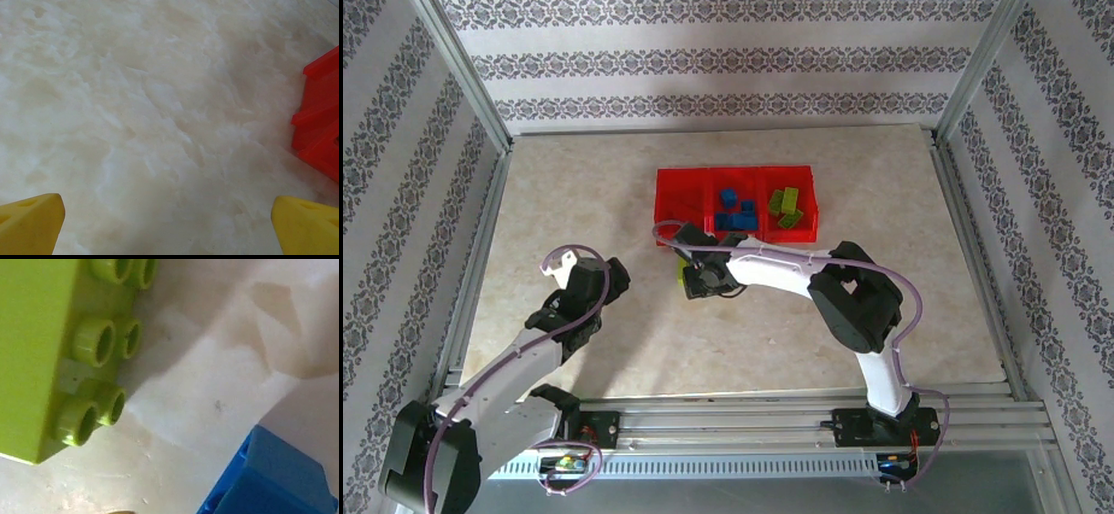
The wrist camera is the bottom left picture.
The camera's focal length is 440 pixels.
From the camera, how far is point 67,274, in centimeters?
About 7.5 cm.
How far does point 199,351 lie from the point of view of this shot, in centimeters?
It's roughly 10.4 cm from the lens.
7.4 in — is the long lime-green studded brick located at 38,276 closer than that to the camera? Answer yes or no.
yes
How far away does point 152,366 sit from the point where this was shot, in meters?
Maybe 0.107 m.
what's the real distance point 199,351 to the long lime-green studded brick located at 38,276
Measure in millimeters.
Looks like 41 mm.
